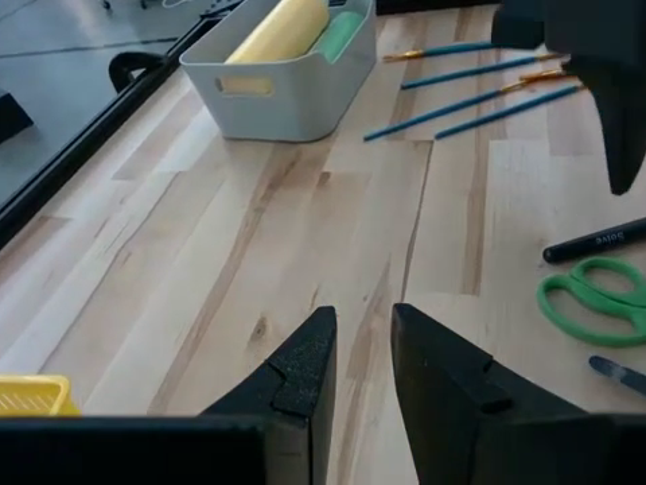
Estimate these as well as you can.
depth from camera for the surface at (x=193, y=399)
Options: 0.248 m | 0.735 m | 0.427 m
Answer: 0.248 m
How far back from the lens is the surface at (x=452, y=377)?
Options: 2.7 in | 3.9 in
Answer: 2.7 in
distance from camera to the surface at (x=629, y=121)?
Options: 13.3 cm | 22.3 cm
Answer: 22.3 cm
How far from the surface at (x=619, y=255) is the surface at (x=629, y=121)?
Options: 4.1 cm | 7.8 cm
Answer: 7.8 cm
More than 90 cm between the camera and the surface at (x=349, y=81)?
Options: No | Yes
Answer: No
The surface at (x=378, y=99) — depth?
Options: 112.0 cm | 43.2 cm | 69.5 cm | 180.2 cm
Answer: 43.2 cm
